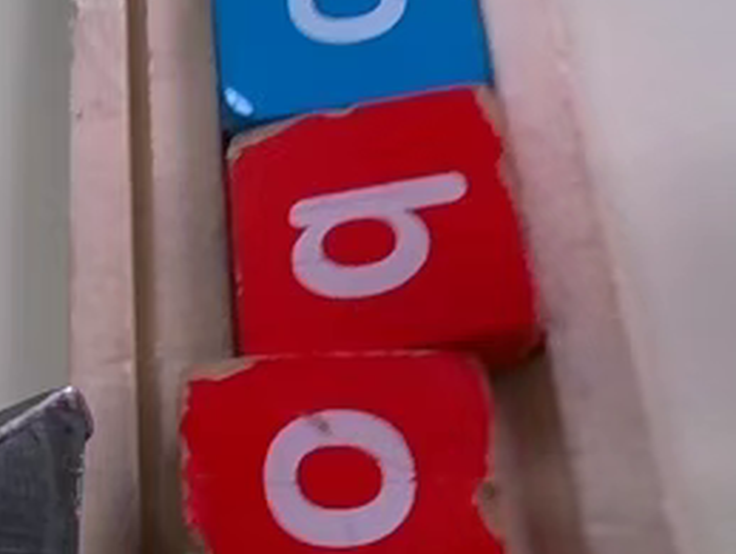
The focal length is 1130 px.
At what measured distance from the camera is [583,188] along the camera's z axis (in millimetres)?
127

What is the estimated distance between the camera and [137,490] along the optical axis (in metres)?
0.11

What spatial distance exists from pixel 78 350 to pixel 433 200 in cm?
4.1

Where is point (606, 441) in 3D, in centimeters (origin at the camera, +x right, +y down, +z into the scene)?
(2.4, 1.7, 11.3)

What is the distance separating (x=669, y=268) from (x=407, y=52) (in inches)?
1.54

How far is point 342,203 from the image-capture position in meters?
0.12

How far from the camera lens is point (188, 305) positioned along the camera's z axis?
0.397 ft

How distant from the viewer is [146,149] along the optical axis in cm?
13.0

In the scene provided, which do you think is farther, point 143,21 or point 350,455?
point 143,21

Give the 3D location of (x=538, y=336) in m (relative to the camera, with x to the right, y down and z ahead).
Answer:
(0.018, 0.006, 0.117)

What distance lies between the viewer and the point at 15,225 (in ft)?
0.44

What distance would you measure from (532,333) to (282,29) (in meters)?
0.05

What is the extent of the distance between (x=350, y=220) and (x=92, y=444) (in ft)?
0.12

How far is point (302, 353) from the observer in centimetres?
11.1

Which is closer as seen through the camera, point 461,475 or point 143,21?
point 461,475

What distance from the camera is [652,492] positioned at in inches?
4.31

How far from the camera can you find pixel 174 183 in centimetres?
12.8

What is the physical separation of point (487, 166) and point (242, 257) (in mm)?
28

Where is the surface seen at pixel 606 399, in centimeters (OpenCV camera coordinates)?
(2.4, 1.3, 11.5)

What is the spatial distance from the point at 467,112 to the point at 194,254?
0.03 metres
